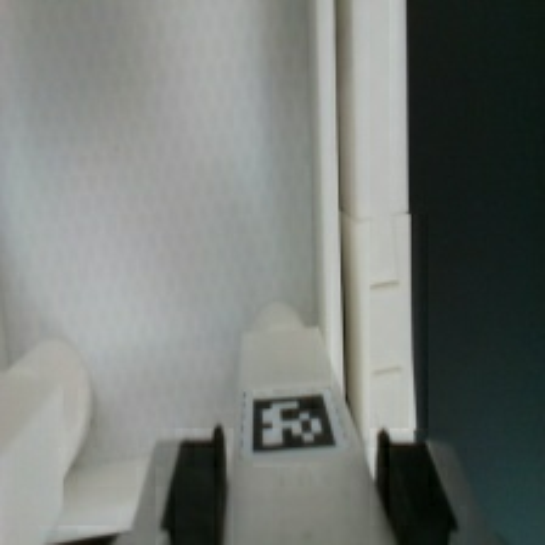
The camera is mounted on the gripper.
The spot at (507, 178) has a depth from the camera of 0.178 m.
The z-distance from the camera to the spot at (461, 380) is 0.185 m.
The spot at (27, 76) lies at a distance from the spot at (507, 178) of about 0.211 m.
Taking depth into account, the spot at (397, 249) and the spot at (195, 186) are 0.085 m apart.
